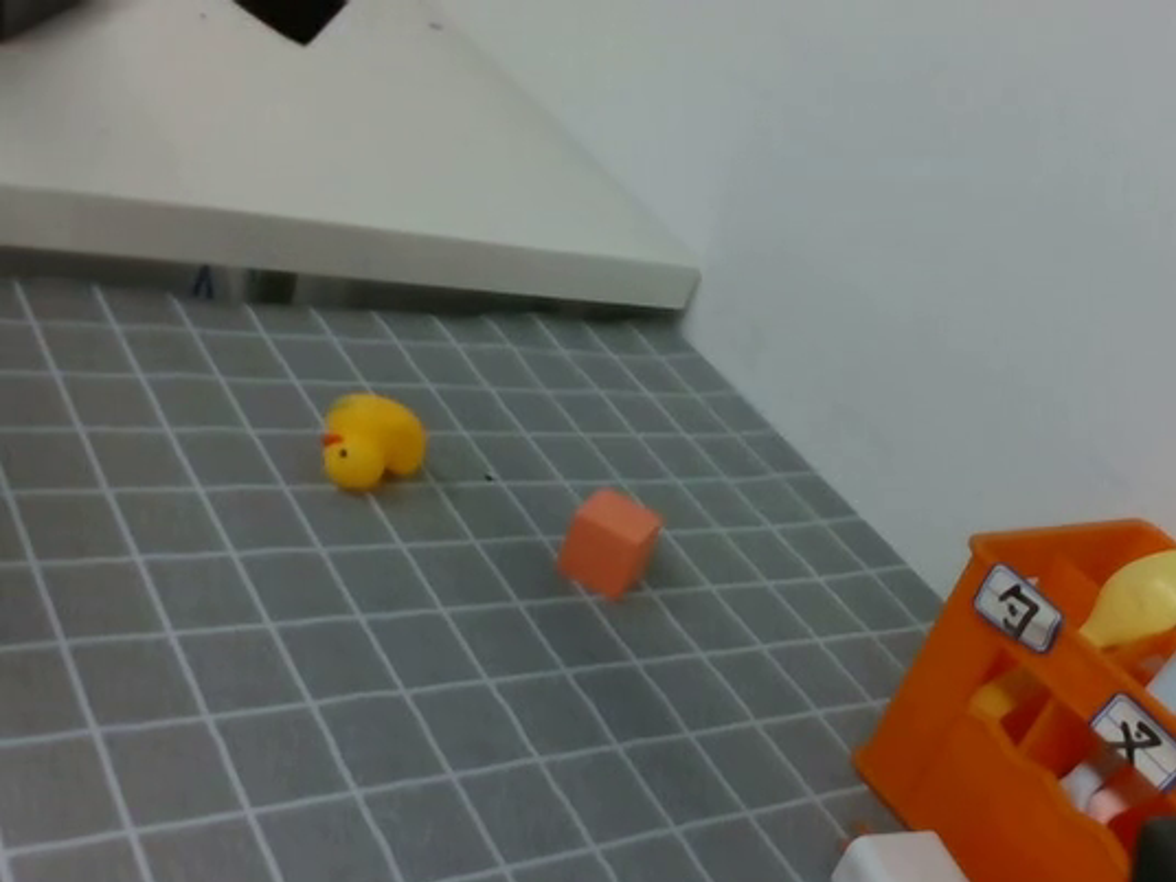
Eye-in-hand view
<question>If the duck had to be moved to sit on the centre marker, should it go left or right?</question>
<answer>right</answer>
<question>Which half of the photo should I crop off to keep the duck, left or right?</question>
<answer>right</answer>
